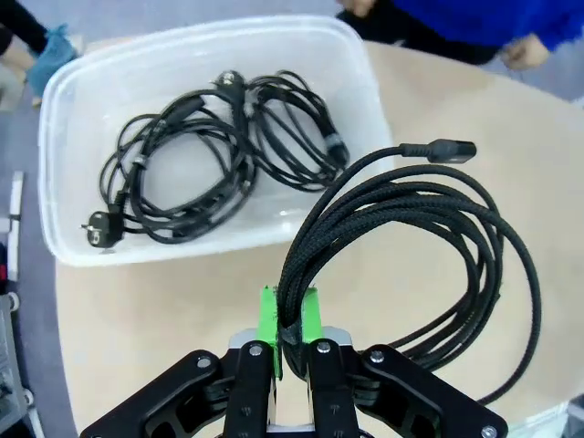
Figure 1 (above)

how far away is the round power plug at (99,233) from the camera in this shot 289 mm.
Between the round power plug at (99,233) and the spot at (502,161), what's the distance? 536 mm.
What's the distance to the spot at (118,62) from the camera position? 277 mm.
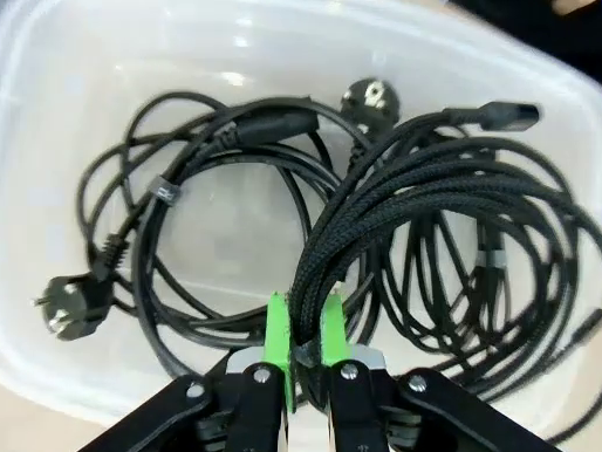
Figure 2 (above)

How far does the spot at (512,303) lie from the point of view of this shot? 301 mm.
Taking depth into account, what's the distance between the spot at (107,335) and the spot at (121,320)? 19 mm.
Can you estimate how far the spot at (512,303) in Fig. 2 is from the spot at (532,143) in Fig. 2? 128 mm.
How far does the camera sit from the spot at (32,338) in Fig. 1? 1128 mm.
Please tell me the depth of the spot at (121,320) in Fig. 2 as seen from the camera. 285 mm.
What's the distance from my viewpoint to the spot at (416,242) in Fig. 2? 215 mm.
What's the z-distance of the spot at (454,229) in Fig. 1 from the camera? 137 mm.
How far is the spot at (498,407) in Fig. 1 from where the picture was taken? 408 mm.
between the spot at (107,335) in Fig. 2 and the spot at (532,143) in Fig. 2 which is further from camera The spot at (107,335) in Fig. 2.
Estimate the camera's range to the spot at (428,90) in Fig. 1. 414 mm.
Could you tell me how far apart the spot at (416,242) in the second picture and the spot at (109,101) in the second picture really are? 211 mm.
